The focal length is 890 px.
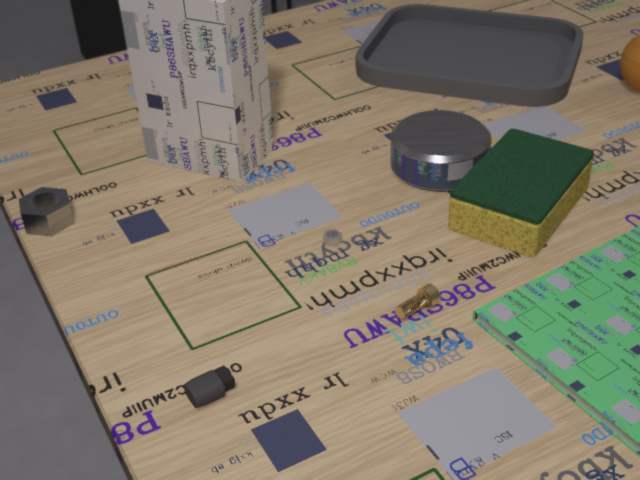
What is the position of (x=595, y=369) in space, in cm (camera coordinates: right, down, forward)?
(17.4, 8.2, 56.0)

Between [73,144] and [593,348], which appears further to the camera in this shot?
[73,144]

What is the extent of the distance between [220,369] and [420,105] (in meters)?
0.40

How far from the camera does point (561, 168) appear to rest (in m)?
0.70

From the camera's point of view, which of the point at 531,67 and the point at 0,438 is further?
the point at 0,438

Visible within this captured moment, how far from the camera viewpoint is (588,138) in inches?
31.58

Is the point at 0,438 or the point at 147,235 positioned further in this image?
the point at 0,438

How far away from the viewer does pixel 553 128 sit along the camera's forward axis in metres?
0.82

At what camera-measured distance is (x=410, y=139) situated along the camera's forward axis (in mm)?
744

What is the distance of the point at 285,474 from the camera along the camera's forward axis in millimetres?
515

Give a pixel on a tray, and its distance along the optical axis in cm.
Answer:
[472, 54], 94.2 cm

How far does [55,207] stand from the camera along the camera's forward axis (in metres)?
0.71

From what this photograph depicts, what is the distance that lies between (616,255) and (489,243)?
0.306 feet

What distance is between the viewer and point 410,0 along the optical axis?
1.07 meters

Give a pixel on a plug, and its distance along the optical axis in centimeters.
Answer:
(209,386), 55.5 centimeters

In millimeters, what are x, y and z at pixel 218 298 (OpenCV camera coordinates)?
(-74, 42, 643)

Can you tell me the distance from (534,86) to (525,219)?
9.58 inches

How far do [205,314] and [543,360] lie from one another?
0.767 feet

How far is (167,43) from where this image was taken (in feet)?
2.33
